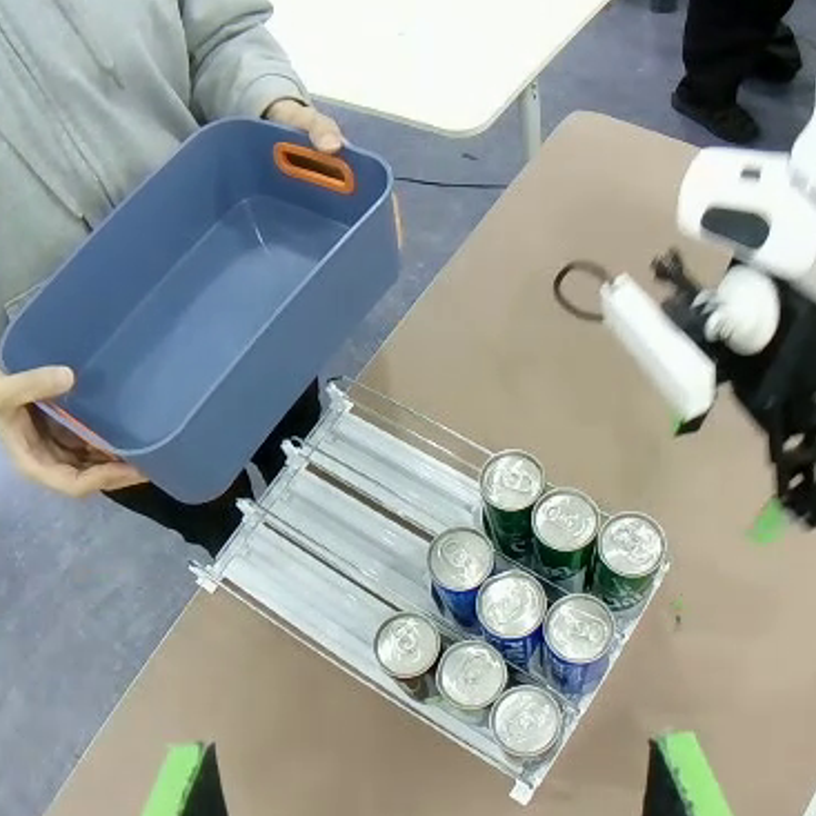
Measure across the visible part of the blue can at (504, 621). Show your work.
Physical size ≈ 4.5 cm
Opposite edges: (479, 621), (541, 621)
Size in the image = 541 − 479 = 62 px
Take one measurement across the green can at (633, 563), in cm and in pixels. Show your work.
Physical size ≈ 4.7 cm
Opposite edges: (597, 559), (658, 567)
Size in the image = √((658 − 597)² + (567 − 559)²) = 62 px
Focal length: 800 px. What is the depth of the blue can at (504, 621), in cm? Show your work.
Depth = focal length × physical size ÷ size in the image = 800 × 4.5 ÷ 62 = 58.1 cm
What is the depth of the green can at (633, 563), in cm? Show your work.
Depth = focal length × physical size ÷ size in the image = 800 × 4.7 ÷ 62 = 60.6 cm
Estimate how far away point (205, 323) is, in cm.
61.3
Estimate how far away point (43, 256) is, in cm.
58.9
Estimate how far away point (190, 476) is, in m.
0.509
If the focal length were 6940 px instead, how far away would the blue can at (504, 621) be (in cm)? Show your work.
Depth = focal length × physical size ÷ size in the image = 6940 × 4.5 ÷ 62 = 503.7 cm
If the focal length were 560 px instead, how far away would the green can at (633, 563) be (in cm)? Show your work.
Depth = focal length × physical size ÷ size in the image = 560 × 4.7 ÷ 62 = 42.5 cm
